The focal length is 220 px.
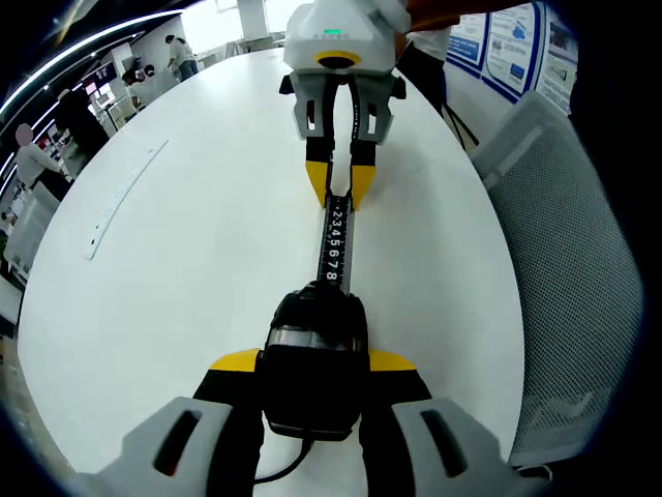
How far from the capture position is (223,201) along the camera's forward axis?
0.225 meters

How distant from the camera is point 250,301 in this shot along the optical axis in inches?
6.59

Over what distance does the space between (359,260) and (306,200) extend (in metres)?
0.085

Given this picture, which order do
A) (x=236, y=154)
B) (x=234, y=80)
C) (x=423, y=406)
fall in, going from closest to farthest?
1. (x=423, y=406)
2. (x=236, y=154)
3. (x=234, y=80)

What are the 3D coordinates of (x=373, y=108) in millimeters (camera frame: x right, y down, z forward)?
(44, -123, 151)

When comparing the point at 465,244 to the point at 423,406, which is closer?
the point at 423,406

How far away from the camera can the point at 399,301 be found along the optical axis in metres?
0.165

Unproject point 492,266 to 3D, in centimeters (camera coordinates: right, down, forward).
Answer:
(17.8, 1.4, 17.6)

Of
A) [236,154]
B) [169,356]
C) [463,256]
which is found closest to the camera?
[169,356]

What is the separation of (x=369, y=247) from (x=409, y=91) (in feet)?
1.675

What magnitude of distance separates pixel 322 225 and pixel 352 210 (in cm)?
3.3

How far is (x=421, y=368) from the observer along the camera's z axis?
0.137m

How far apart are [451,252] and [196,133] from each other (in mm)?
469

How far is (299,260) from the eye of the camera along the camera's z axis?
0.185m

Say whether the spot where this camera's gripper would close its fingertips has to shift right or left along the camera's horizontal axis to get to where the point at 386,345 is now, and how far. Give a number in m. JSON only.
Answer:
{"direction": "right", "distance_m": 0.044}

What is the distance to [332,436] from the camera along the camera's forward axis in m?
0.074

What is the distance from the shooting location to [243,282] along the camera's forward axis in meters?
0.176

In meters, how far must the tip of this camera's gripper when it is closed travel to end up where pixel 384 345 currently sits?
0.055

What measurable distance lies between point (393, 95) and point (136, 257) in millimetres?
326

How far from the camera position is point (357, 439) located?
0.111 metres

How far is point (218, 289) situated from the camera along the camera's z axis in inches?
6.80

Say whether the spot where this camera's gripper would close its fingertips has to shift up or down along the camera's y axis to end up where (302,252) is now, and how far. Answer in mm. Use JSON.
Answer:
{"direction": "up", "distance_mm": 59}

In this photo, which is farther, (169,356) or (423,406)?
(169,356)

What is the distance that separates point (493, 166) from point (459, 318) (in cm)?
25.8

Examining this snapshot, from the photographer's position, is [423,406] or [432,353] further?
[432,353]

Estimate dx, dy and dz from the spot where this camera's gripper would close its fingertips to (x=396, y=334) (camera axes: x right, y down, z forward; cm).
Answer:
(5.3, 0.4, 3.6)

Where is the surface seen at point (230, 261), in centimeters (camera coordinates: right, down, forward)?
(-8.4, 0.8, 18.6)
